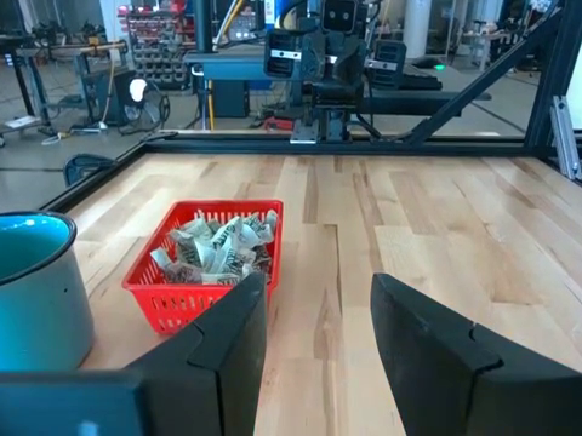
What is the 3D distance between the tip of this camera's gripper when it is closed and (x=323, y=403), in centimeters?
13.5

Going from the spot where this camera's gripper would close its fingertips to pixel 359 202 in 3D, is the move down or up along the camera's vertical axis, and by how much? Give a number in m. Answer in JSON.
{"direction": "up", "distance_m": 0.036}

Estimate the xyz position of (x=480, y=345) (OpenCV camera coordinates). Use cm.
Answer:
(3.2, 2.2, 6.6)

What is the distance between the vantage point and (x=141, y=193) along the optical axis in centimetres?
48.7

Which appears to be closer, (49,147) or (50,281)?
(50,281)

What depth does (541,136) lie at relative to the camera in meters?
0.679

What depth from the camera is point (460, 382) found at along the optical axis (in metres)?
0.063

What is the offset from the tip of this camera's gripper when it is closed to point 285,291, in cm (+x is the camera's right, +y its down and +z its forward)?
(-1.2, 3.4, 18.3)

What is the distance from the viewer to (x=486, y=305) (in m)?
0.305

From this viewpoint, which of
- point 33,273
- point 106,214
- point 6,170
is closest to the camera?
point 33,273

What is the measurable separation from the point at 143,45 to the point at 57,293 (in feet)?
11.855

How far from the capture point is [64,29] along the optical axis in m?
3.420

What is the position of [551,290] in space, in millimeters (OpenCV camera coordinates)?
(214, 59, 323)

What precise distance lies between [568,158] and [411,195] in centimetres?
35.6

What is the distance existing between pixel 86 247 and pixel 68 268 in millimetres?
140

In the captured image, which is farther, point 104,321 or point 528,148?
point 528,148

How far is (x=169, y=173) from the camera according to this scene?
0.537m

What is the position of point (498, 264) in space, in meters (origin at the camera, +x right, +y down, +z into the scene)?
(0.183, 0.041, 0.347)

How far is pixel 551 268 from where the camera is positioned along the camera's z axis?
343 millimetres

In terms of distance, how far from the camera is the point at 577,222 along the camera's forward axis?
0.400 m

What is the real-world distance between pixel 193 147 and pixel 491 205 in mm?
474

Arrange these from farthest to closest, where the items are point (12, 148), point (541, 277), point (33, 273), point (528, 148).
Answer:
point (12, 148)
point (528, 148)
point (541, 277)
point (33, 273)

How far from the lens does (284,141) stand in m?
0.690

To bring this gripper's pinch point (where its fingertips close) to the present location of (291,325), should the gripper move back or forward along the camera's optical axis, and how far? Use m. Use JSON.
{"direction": "forward", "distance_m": 0.154}

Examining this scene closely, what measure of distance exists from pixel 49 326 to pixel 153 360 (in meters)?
0.245

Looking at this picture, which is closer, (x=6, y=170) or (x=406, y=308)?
(x=406, y=308)

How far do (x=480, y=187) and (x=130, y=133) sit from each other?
3.020 metres
